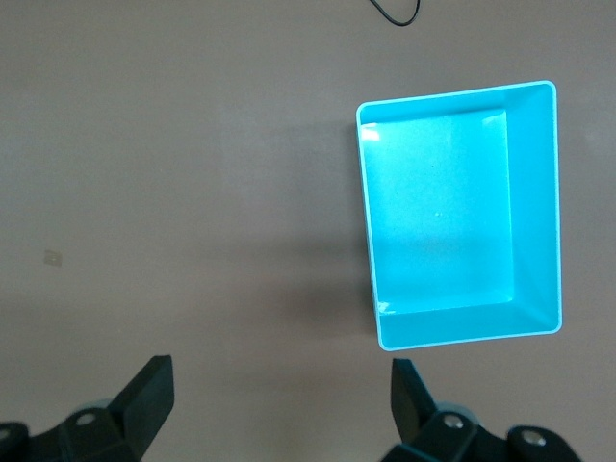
Please report the distance between the lens and the spot at pixel (34, 59).
Options: 21.4 in | 14.3 in
21.4 in
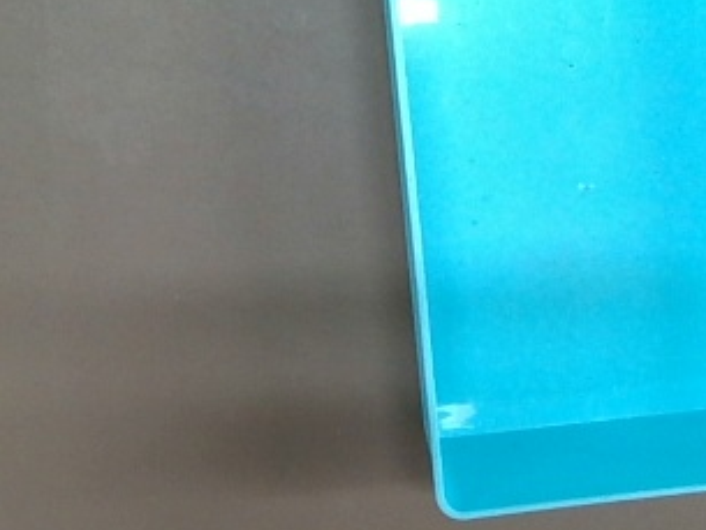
Please report the distance between the lens and the spot at pixel (237, 165).
Options: 21.5 in | 13.4 in | 8.3 in | 34.6 in
21.5 in
